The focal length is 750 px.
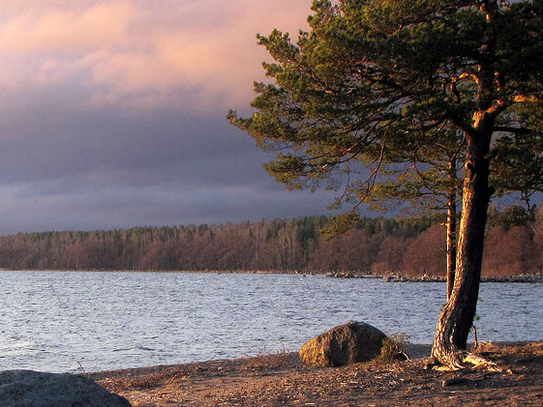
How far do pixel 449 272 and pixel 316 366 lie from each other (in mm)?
4213

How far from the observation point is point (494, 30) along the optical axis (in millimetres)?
11267

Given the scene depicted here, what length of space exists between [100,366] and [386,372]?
11.0 metres

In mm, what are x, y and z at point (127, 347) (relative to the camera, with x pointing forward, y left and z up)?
(26327, 5105, -5095)

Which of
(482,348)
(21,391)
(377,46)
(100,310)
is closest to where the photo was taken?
(21,391)

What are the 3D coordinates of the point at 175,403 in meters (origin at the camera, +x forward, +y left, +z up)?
(11.76, 1.51, -3.15)

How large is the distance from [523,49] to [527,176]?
689 cm

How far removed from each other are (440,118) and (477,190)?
1.83 m

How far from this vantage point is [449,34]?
10919 millimetres

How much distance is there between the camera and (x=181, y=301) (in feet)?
189

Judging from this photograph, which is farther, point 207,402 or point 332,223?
point 332,223

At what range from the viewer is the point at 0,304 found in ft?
174

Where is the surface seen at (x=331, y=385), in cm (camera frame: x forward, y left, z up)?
(1227, -98, -297)

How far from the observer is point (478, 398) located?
410 inches

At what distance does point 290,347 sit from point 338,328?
28.9ft

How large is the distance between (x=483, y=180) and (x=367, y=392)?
4.68 metres

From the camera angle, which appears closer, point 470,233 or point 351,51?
point 351,51

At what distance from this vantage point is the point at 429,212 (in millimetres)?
20461

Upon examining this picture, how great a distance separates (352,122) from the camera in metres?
12.2

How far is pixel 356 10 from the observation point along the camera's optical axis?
12.2 m

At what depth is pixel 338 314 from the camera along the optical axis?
137 ft

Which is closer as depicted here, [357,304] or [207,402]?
[207,402]

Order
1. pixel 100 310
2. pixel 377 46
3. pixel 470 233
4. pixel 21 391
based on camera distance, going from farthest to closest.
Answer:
pixel 100 310 > pixel 470 233 > pixel 377 46 > pixel 21 391
